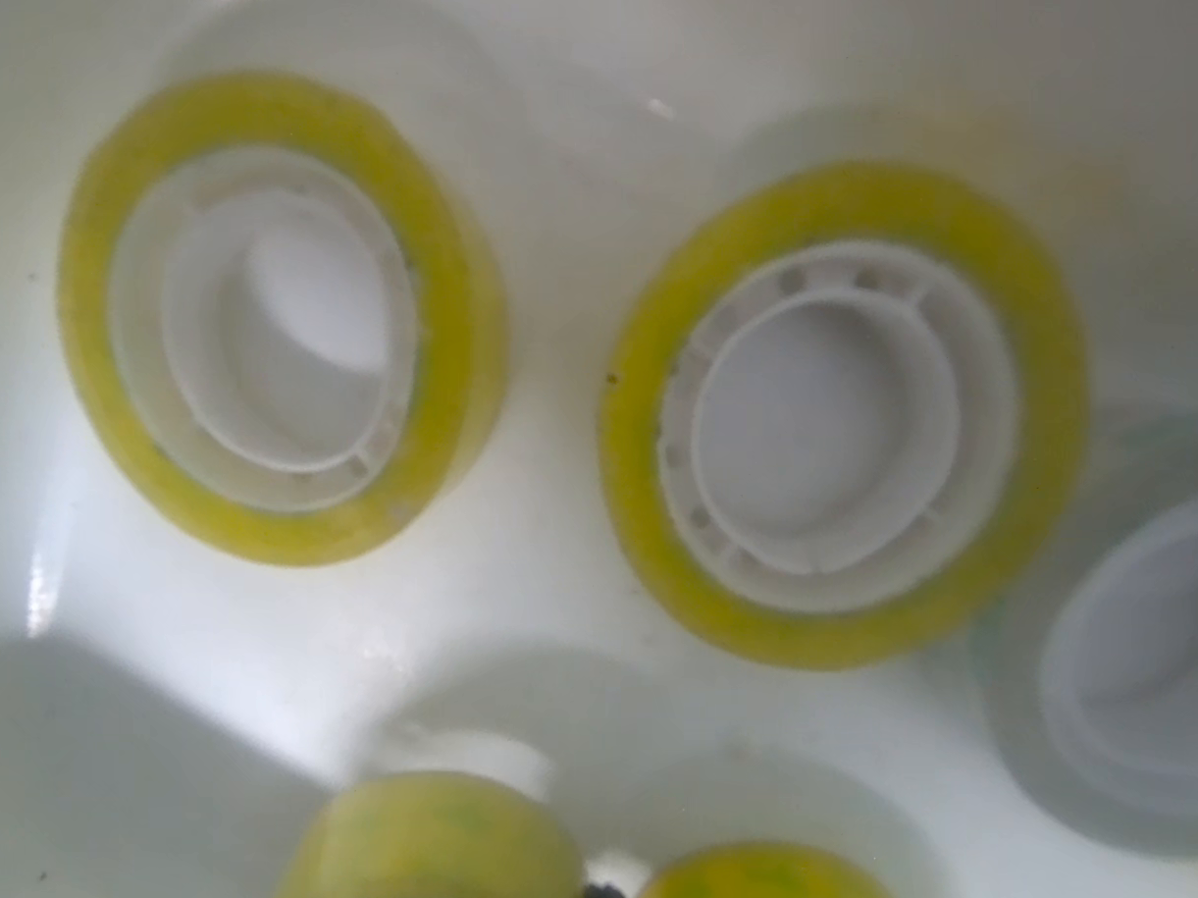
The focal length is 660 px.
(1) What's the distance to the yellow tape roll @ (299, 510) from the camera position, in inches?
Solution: Maybe 3.0 inches.
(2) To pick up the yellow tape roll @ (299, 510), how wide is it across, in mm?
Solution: Approximately 47 millimetres.
